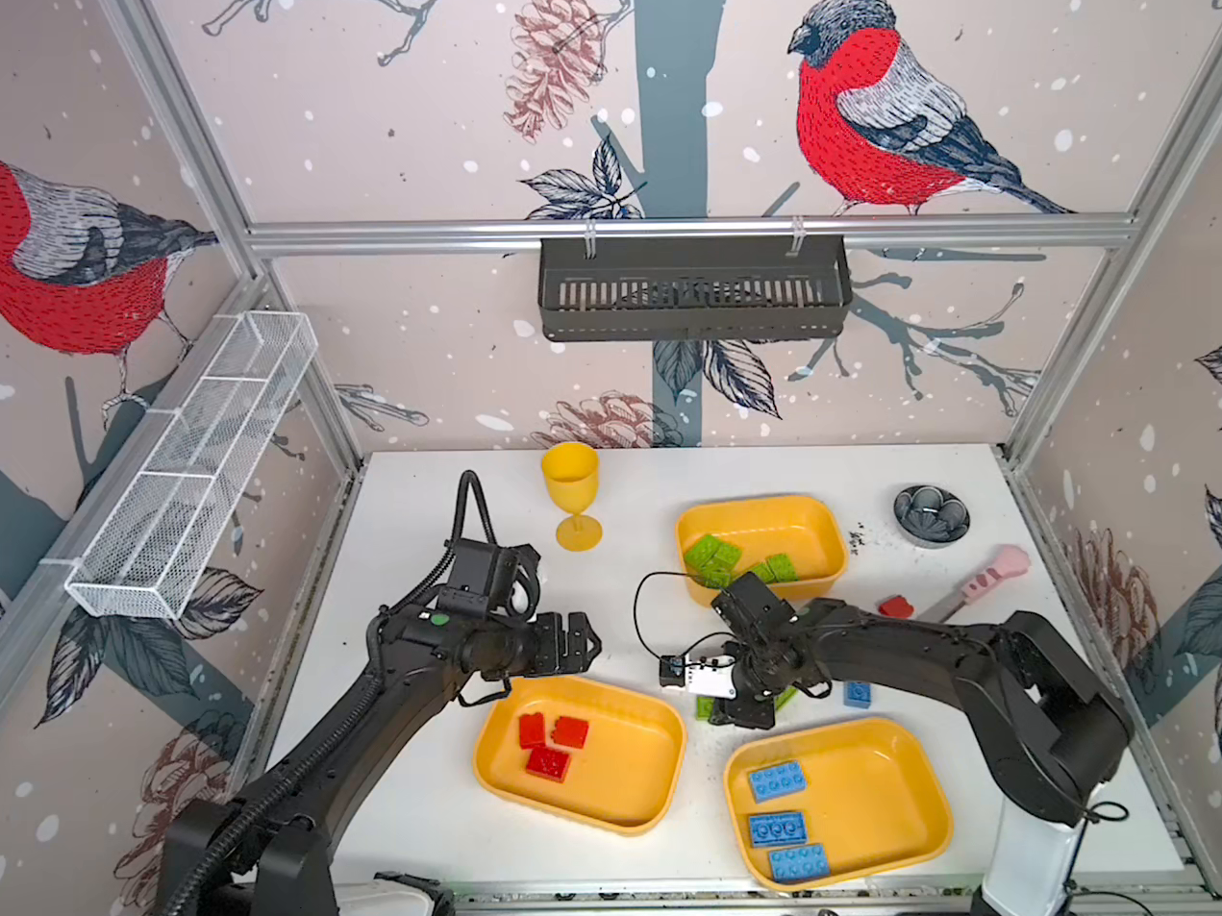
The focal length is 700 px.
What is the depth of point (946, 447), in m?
1.283
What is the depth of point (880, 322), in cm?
110.6
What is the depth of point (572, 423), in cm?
125.8
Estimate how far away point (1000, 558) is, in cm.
108.3
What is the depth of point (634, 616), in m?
0.803
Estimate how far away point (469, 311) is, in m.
1.092
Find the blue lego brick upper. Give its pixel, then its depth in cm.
(781, 828), 81.2 cm
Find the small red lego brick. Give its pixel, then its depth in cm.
(530, 727), 91.7 cm
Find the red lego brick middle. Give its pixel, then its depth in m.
(566, 731), 0.907 m
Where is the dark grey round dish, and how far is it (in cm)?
(926, 513), 113.3 cm
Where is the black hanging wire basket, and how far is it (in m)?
(588, 292), 0.972 m
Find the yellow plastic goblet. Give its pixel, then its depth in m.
(570, 470), 1.056 m
